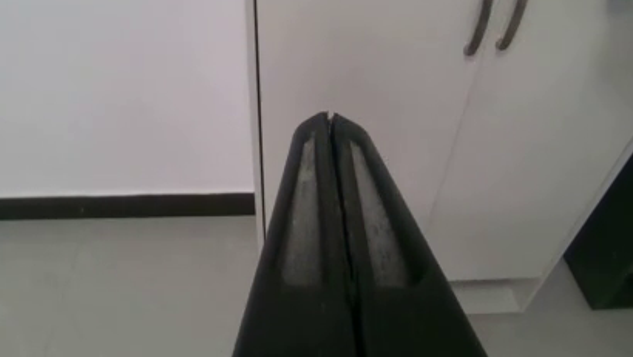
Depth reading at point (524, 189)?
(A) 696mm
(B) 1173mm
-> A
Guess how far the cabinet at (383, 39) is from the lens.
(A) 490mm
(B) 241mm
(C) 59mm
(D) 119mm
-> A
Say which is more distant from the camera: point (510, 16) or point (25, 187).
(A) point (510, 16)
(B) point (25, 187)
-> B
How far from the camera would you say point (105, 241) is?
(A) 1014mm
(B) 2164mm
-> A
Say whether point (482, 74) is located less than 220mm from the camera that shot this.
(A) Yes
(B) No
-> B
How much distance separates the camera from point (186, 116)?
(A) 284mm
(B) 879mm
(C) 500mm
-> B
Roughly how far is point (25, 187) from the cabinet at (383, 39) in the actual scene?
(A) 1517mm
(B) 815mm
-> B
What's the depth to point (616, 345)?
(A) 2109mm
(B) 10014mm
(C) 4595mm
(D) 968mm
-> D
